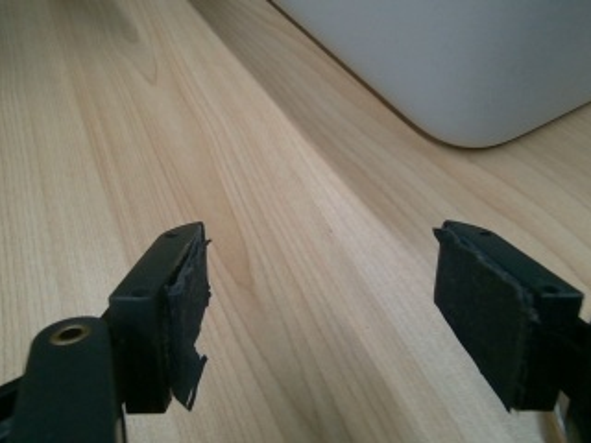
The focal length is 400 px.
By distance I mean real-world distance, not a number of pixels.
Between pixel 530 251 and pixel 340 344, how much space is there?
81mm

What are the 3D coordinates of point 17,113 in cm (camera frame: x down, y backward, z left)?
(-5.8, -21.2, 15.0)

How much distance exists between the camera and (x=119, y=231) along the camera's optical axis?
0.163m

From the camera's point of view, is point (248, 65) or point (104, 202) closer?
point (104, 202)

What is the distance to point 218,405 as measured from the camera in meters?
0.123

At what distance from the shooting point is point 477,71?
14.3cm

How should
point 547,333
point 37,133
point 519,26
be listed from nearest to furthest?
point 547,333 < point 519,26 < point 37,133

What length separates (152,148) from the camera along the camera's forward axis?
19.0 cm

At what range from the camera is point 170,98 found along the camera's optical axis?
21.2 centimetres

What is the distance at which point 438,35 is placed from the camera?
145 mm

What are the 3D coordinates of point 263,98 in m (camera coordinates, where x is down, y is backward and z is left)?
(-0.064, -0.209, 0.017)

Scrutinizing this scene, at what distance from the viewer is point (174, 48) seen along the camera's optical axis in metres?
0.240

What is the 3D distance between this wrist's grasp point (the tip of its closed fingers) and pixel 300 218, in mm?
52

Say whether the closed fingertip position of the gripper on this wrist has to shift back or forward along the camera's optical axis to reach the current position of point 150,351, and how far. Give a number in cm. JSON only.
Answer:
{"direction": "back", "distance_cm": 4.6}

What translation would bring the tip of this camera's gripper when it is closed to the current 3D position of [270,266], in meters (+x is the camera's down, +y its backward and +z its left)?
(0.008, -0.039, 0.016)

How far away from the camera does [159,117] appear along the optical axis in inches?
8.02

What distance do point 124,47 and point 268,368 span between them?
215 millimetres

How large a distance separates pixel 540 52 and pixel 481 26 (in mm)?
22

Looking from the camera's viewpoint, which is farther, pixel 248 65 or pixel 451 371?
pixel 248 65

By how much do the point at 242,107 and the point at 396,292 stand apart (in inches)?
4.78

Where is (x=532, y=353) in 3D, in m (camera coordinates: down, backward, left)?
(0.022, -0.067, -0.040)

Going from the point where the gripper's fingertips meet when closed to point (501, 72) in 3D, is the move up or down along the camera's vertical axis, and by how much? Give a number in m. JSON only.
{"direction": "up", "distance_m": 0.060}

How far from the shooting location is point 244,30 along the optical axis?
0.249m

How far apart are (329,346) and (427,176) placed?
0.087 metres

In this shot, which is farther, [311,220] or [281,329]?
[311,220]

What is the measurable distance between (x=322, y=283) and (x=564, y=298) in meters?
0.089

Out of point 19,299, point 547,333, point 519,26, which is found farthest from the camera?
point 19,299
